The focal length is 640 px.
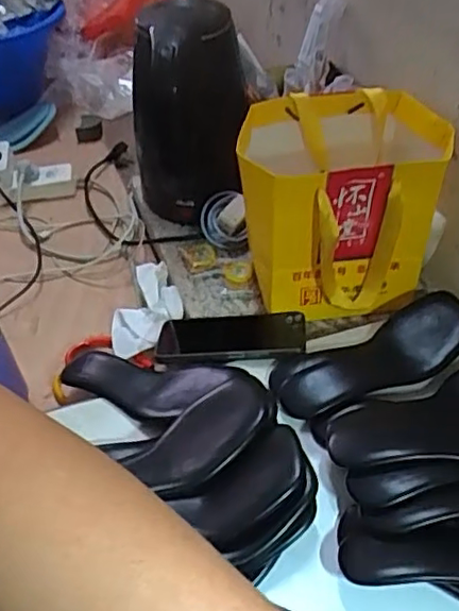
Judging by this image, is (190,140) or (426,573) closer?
(426,573)

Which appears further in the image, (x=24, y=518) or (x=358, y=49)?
(x=358, y=49)

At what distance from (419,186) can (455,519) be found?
317 millimetres

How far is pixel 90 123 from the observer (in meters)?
1.099

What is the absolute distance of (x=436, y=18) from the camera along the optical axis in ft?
2.182

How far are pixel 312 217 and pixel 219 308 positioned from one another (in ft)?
0.607

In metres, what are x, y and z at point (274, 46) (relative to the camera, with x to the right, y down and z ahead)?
(0.075, -0.427, 1.084)

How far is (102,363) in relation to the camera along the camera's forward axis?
690 millimetres

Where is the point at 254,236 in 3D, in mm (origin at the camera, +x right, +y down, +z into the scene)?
(27, -75, 704)

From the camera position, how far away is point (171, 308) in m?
0.772

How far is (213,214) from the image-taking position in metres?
0.831

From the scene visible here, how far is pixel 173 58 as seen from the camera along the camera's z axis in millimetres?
702

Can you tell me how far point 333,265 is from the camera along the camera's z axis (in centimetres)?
68.9

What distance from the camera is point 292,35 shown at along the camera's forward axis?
1029 mm

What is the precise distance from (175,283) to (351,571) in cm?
43.3

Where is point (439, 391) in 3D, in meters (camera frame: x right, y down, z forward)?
(0.198, 0.081, 0.602)

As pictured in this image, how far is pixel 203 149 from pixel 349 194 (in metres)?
0.194

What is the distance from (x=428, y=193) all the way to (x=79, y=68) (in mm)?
841

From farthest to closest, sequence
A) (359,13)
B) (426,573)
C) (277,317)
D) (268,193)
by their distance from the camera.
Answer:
1. (359,13)
2. (277,317)
3. (268,193)
4. (426,573)

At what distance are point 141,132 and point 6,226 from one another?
0.276 meters

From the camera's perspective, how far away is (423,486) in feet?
1.675

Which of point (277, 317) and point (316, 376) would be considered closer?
point (316, 376)

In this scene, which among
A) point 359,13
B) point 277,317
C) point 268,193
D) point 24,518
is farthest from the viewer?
point 359,13
